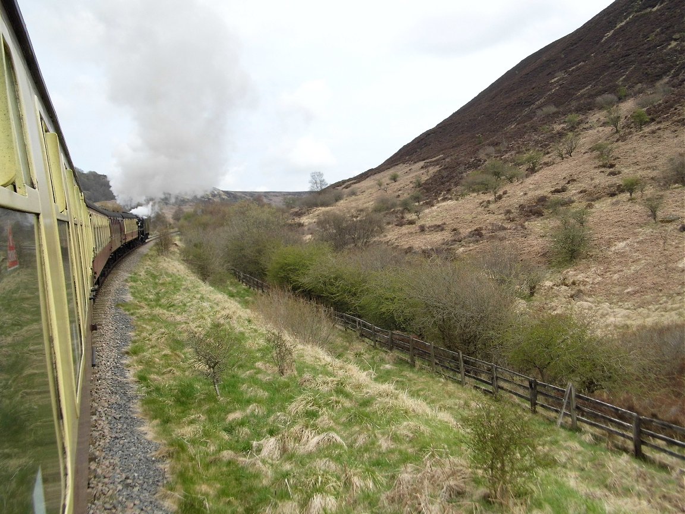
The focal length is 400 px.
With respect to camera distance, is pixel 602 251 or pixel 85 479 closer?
pixel 85 479

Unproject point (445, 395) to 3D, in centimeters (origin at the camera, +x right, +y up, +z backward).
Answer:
(301, -405, -1153)

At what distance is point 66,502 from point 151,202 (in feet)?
184

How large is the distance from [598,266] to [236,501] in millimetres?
20971

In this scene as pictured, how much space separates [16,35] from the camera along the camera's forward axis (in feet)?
7.90

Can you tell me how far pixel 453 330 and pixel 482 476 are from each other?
958cm

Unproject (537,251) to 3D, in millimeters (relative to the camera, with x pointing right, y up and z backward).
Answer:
(11548, 300, -23453)

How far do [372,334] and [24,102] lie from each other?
16.0m

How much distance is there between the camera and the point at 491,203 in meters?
34.8

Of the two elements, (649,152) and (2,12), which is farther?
(649,152)

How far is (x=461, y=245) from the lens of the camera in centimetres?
2752

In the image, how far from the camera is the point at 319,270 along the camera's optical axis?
19.9 meters

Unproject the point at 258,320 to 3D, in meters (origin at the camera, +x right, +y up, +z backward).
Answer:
(-3.00, -2.28, -14.09)

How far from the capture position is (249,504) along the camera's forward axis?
4.52m

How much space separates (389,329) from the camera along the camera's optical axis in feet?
59.1

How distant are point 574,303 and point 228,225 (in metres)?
27.0

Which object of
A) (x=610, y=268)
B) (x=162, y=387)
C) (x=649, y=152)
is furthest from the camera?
(x=649, y=152)

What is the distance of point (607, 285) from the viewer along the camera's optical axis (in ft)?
59.4

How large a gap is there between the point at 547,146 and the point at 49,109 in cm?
4660

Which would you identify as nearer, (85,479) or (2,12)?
(2,12)

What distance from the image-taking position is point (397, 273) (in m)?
17.2

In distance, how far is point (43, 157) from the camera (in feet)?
8.90

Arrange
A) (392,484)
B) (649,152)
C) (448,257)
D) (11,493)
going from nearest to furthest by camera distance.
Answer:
(11,493) < (392,484) < (448,257) < (649,152)
